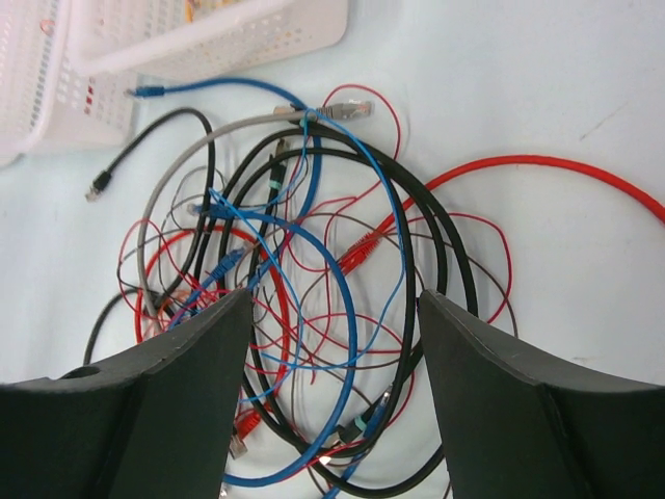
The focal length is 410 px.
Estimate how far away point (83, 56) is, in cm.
35.3
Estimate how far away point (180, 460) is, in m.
0.08
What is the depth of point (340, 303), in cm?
31.3
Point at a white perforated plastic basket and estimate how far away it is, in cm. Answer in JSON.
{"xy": [220, 38], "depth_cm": 29.7}
